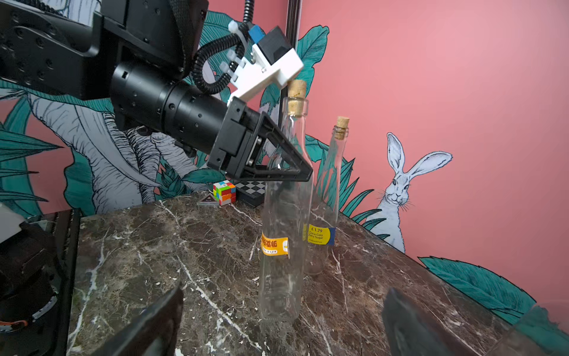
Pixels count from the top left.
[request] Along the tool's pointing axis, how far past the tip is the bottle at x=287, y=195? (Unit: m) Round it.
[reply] about 0.13 m
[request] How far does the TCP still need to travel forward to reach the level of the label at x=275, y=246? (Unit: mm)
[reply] about 114 mm
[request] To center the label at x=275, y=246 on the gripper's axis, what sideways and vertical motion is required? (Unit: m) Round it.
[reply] 0.01 m left / 0.08 m down
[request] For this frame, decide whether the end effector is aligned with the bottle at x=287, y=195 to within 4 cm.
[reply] yep
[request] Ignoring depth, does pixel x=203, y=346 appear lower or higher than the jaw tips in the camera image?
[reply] lower
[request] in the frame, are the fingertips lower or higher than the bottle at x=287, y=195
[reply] lower
